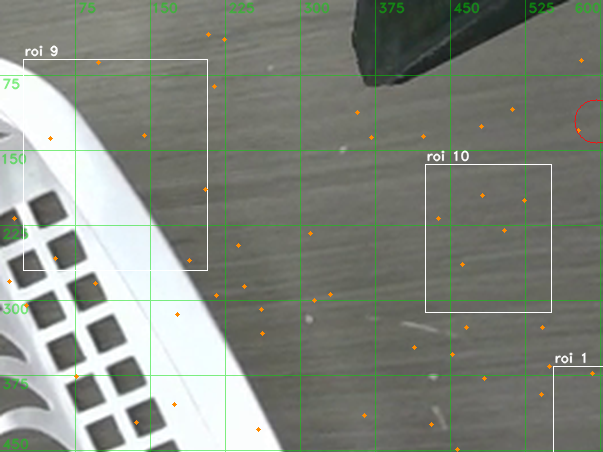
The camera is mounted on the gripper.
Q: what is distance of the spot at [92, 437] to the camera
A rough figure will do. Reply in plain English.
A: It's about 432 mm away.
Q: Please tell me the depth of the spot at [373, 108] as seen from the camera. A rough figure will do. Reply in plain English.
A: The spot at [373, 108] sits about 428 mm away.
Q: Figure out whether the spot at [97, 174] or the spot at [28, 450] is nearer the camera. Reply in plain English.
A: The spot at [97, 174] is closer.
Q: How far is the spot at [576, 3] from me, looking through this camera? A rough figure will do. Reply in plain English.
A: Its depth is about 426 mm.
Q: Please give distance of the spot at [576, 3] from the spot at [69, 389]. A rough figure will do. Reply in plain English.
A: Close to 263 mm.
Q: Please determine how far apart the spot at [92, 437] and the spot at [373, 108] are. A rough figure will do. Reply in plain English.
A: Straight line: 187 mm.
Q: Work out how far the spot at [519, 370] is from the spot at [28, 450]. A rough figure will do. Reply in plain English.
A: It comes to 211 mm.
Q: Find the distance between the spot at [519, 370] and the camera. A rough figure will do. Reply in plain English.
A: The spot at [519, 370] sits about 440 mm away.
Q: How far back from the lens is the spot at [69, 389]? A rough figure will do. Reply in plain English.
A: I'd estimate 430 mm.
